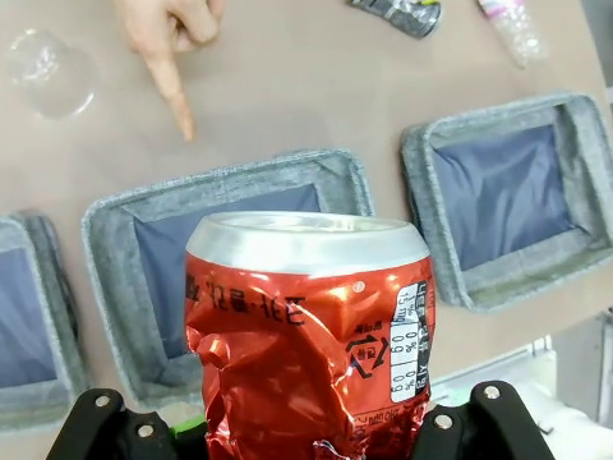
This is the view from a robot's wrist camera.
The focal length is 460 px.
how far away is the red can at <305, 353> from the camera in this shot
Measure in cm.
9.2 cm.
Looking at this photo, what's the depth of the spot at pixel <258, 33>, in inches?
20.1 in.
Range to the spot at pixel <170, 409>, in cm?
50.1 cm.
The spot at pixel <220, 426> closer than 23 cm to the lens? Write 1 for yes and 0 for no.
1
